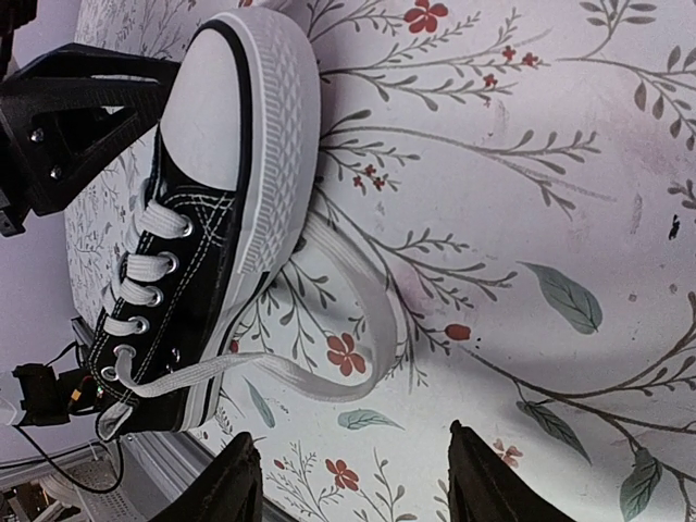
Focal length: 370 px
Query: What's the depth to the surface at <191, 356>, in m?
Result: Around 0.141 metres.
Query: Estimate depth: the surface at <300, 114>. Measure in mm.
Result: Around 107 millimetres.
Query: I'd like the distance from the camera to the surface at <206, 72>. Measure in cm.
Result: Around 10.3 centimetres.
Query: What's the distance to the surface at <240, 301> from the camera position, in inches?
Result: Around 5.3 inches.
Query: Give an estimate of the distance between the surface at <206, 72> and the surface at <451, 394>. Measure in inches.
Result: Around 5.1 inches.
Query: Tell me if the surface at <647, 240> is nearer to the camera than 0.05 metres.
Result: No.
